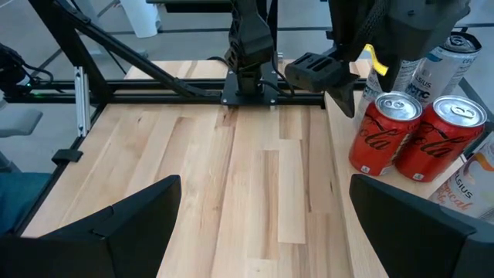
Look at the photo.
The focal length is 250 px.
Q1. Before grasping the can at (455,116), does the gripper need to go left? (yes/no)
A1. no

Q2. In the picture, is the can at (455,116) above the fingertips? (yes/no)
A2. yes

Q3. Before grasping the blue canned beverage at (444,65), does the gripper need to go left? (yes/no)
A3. no

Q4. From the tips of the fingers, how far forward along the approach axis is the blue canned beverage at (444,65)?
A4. 254 mm

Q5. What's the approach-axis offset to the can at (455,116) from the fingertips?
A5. 188 mm

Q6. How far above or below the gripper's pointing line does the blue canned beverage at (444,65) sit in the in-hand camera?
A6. up: 33 mm

